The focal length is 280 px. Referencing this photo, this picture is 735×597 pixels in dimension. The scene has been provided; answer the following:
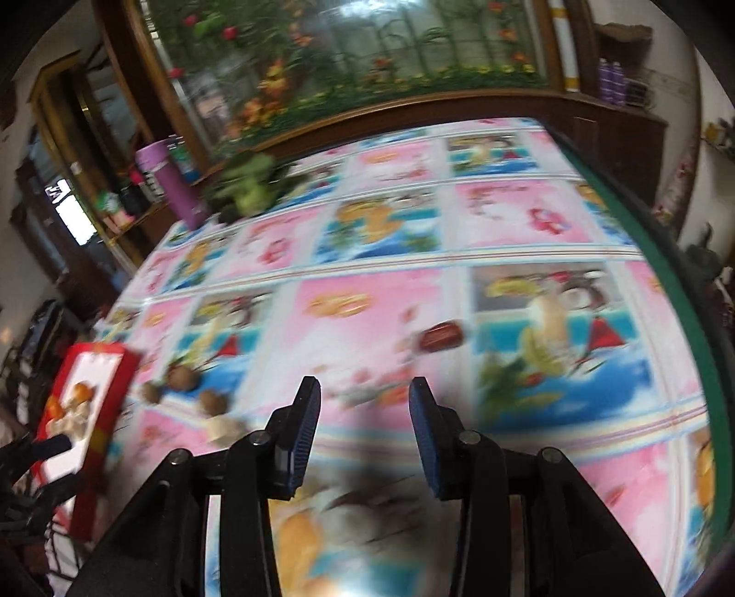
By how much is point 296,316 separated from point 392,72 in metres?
1.19

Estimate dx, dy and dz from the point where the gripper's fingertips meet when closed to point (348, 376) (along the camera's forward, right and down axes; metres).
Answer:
(0.044, -0.011, 0.004)

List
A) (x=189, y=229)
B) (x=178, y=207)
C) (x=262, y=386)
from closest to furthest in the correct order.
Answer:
(x=262, y=386) < (x=178, y=207) < (x=189, y=229)

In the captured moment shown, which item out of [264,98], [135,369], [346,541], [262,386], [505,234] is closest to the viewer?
[346,541]

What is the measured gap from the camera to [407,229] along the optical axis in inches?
10.06

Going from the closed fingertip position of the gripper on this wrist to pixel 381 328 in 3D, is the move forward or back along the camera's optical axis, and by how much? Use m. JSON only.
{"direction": "forward", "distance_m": 0.061}

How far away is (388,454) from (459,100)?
46.84 inches

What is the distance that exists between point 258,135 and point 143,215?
908 mm

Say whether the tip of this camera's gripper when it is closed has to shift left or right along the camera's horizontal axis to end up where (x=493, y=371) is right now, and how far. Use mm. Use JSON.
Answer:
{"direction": "right", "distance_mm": 72}

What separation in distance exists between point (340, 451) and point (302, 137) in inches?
49.18

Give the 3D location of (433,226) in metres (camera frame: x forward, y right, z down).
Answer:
(0.248, 0.064, -0.078)

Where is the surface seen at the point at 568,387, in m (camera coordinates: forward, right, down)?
(0.122, 0.113, 0.042)

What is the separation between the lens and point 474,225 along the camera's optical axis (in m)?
0.23

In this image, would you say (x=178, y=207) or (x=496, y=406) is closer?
(x=496, y=406)

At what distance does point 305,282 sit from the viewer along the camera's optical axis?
247 mm

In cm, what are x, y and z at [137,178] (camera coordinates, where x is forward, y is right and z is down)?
(123.7, -147.0, -85.3)

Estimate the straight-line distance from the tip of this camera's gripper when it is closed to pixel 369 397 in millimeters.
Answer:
33

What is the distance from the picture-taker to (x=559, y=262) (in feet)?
0.58

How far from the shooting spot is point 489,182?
10.93 inches

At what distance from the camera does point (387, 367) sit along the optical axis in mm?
169

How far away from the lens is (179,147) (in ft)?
3.44

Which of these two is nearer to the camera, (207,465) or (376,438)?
(207,465)

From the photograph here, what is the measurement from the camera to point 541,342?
14.6 cm

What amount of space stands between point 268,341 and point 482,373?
0.515 ft

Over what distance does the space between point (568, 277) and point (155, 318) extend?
456 mm

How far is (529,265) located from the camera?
0.18 metres

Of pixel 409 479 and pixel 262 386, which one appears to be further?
pixel 262 386
